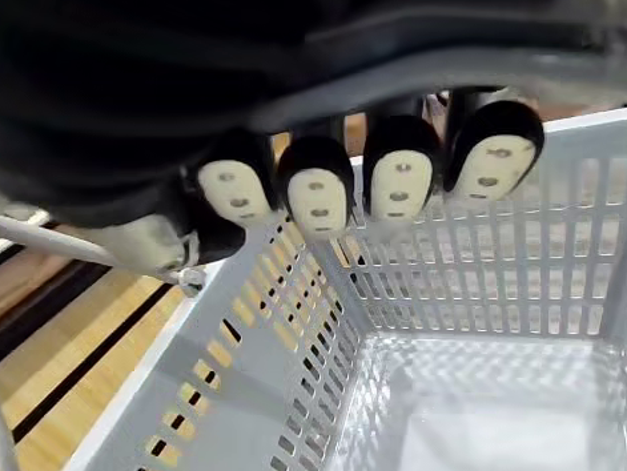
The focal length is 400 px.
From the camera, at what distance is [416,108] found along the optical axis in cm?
7.2

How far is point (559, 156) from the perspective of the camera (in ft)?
0.738

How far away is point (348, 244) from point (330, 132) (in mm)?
254

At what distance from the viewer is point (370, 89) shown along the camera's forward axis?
0.064 m

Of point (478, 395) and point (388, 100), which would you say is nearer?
point (388, 100)

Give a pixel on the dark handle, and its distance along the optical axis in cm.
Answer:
[459, 43], 5.8 cm

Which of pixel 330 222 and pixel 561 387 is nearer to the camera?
pixel 330 222

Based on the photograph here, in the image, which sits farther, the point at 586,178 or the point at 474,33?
the point at 586,178

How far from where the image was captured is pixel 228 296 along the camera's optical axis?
24.5 centimetres

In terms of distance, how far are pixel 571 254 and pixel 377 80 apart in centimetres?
26.3

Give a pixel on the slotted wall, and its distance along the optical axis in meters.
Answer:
[538, 262], 0.281 meters

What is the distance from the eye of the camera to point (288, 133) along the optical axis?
89mm

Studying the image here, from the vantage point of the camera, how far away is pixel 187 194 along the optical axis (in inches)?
3.51

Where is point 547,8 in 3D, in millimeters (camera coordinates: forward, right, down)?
(54, 31, -30)

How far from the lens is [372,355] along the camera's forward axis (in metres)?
0.376

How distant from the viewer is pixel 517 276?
11.64 inches

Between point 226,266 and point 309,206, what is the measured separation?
0.556 ft

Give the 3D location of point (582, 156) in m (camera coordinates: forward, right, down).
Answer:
(0.221, 0.148, -0.044)

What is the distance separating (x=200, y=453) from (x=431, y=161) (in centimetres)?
20.4
